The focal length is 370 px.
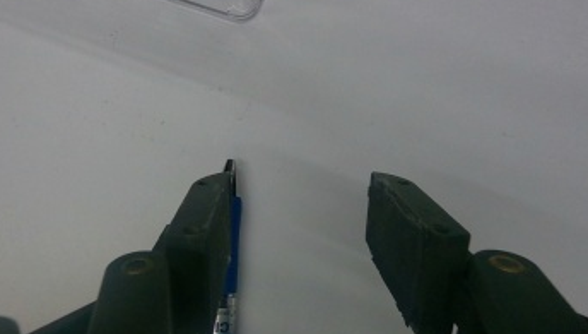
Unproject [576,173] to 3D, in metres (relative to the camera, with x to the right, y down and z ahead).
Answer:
(0.111, 0.003, 0.154)

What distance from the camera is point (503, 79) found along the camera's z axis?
163mm

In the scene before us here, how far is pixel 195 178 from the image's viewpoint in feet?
0.53

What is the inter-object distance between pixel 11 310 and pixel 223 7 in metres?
0.17

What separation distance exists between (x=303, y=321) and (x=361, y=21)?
0.434ft

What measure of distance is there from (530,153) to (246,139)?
11.7 cm

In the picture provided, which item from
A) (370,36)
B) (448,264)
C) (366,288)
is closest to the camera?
(448,264)

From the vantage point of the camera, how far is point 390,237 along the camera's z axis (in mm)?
91

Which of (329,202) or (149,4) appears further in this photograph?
(149,4)

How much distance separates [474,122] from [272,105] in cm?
8.5

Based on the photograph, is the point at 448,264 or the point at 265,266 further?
the point at 265,266

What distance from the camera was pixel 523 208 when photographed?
0.500 feet

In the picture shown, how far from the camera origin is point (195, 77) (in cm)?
17.2

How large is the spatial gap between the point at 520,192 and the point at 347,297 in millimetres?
80

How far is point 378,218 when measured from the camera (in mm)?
101

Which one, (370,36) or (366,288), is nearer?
(366,288)

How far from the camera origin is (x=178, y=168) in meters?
0.16

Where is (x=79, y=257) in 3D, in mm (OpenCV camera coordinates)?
(-96, 41, 158)

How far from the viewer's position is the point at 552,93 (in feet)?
0.53

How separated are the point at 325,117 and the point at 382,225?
0.08m

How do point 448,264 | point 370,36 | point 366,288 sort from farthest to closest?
point 370,36
point 366,288
point 448,264

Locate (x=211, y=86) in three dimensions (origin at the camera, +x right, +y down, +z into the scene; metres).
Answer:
(-0.038, -0.037, 0.170)

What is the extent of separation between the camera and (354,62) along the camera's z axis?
0.17m
